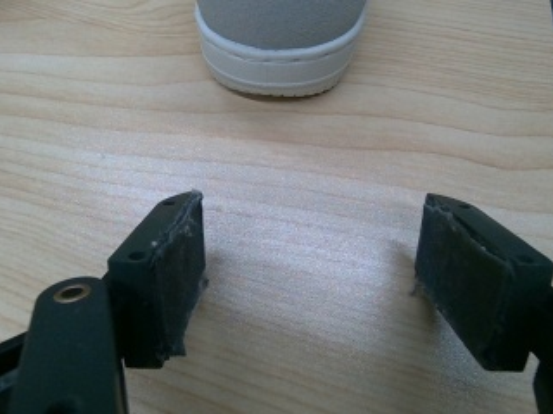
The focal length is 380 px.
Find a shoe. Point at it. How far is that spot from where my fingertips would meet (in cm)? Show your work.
Where the fingertips would meet: pixel (310, 228), depth: about 11.2 cm
Shoe: pixel (277, 43), depth: about 11.6 cm
Forward = object depth - fingertip depth = 11.6 - 11.2 = 0.4 cm
Right of the fingertips: about -1.0 cm
Down from the fingertips: about -5.7 cm
Straight-line distance = sqrt(forward^2 + right^2 + down^2) = sqrt(0.4^2 + (-1.0)^2 + (-5.7)^2) = 5.8 cm
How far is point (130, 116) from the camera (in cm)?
13.4
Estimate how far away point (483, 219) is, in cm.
7.7
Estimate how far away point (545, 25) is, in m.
0.161
